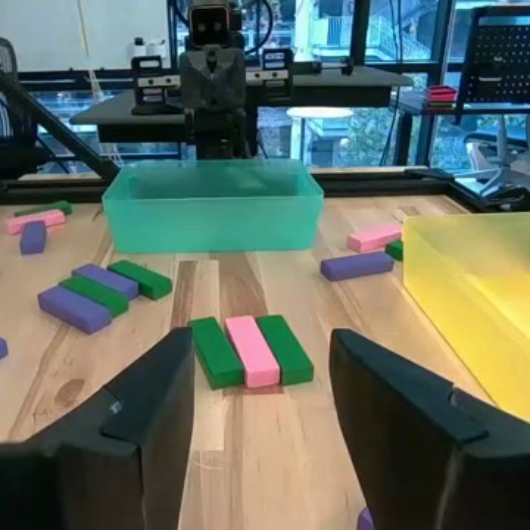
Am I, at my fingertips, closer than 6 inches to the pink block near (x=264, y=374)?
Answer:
no
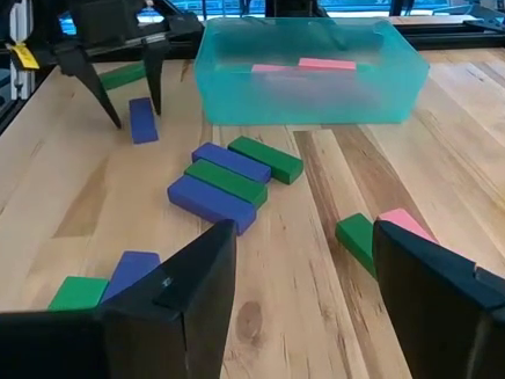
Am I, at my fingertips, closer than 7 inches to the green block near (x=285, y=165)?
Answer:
no
